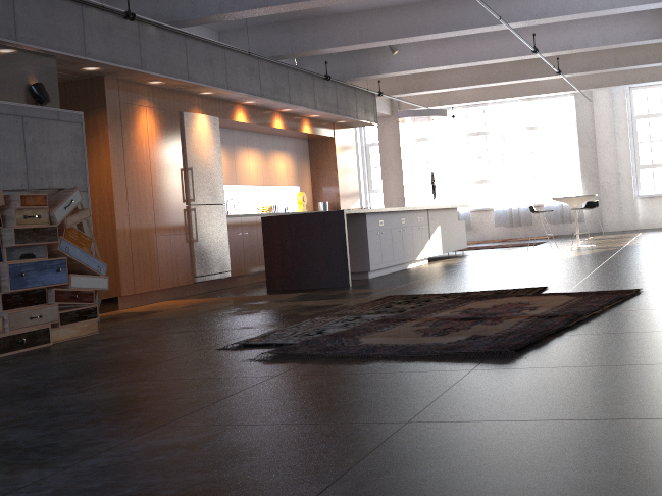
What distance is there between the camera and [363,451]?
319 cm

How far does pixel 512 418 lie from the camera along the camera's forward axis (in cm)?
344

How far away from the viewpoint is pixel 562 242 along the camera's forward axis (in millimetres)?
18988

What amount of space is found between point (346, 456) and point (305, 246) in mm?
8435

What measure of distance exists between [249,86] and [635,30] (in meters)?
6.69

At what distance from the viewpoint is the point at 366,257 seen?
1243 cm

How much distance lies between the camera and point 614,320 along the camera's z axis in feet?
19.4

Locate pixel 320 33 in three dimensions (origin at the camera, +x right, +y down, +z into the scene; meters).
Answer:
(-0.16, -3.28, 13.79)

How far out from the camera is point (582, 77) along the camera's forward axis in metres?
20.6

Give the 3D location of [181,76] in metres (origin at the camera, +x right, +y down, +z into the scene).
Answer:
(-1.84, -2.12, 11.32)

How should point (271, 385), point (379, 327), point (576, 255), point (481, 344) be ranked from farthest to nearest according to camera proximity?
point (576, 255)
point (379, 327)
point (481, 344)
point (271, 385)

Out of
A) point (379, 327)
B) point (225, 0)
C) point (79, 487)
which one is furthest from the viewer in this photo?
point (225, 0)

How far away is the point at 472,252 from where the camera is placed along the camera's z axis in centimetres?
1781

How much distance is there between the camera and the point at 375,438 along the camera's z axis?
336cm

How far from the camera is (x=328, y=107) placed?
51.6 ft

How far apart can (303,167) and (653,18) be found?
685 centimetres

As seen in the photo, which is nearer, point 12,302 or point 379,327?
point 379,327

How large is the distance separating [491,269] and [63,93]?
19.1 ft

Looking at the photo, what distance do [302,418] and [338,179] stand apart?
13550 millimetres

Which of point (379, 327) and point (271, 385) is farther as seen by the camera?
point (379, 327)

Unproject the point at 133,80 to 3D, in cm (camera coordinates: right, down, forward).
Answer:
(-236, -202, 1111)

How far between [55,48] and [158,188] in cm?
276
